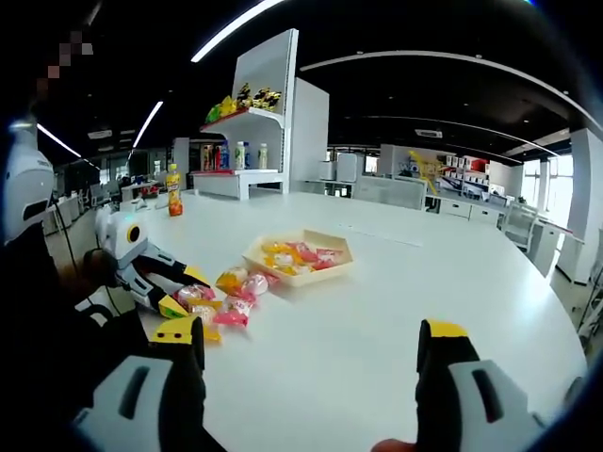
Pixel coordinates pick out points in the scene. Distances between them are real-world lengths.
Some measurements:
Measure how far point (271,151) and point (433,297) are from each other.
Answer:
The actual distance between point (271,151) and point (433,297) is close to 126.1 cm.
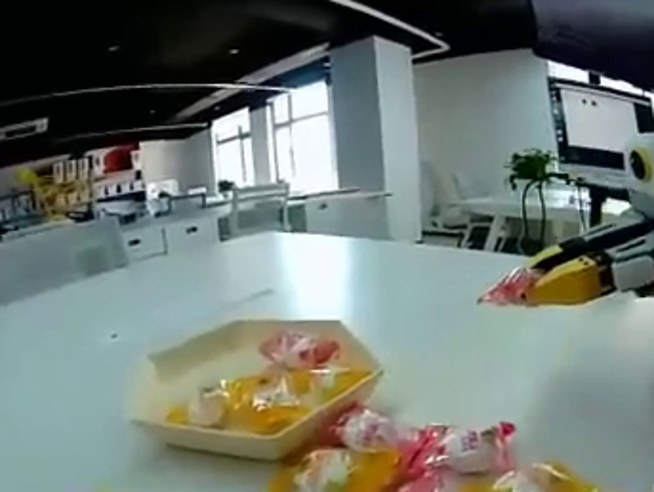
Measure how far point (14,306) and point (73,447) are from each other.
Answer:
The actual distance between point (14,306) and point (73,447) is close to 77.0 cm.
